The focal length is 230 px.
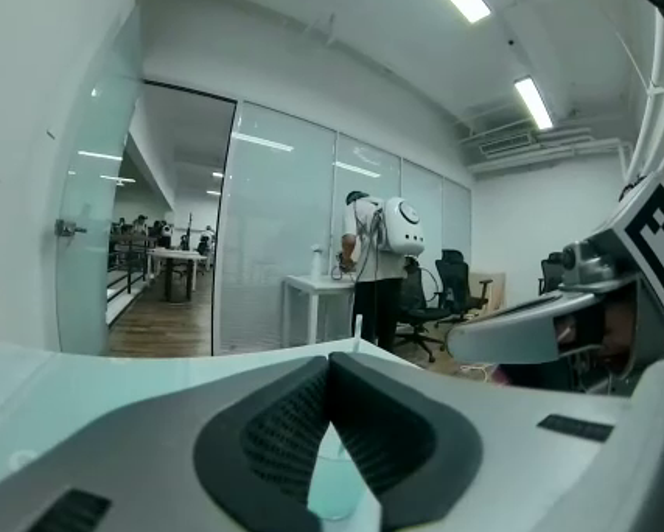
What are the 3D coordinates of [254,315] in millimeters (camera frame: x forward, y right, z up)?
(1981, -671, -434)

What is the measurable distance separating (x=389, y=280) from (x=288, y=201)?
1.154 metres

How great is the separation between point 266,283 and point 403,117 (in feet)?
9.524

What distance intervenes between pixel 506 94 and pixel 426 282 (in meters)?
3.072

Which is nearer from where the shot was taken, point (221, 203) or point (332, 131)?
point (221, 203)

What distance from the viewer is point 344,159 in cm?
237.6

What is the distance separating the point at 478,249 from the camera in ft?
13.613

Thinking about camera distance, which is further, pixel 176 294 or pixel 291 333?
pixel 176 294

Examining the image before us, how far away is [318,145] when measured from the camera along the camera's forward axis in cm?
218.1

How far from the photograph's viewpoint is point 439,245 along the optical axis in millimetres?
3500

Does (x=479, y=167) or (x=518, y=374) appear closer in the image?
(x=518, y=374)

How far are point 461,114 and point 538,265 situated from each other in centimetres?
290.6

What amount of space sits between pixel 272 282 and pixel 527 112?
4.586 meters

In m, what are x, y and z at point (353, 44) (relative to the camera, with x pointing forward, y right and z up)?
(1.946, 0.258, 2.468)

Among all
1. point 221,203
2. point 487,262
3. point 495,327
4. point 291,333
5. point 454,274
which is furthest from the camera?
point 487,262

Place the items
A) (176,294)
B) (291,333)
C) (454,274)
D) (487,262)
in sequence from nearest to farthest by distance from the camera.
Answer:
(291,333)
(454,274)
(176,294)
(487,262)

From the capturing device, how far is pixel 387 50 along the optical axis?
200.5cm

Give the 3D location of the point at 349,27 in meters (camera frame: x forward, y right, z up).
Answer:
(1.716, 0.192, 2.477)

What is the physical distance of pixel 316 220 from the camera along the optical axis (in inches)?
88.57

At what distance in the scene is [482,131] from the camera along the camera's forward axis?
348.9cm

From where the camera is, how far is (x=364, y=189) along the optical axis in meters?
2.560

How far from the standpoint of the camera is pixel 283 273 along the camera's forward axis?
6.913ft

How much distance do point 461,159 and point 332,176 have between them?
10.079ft
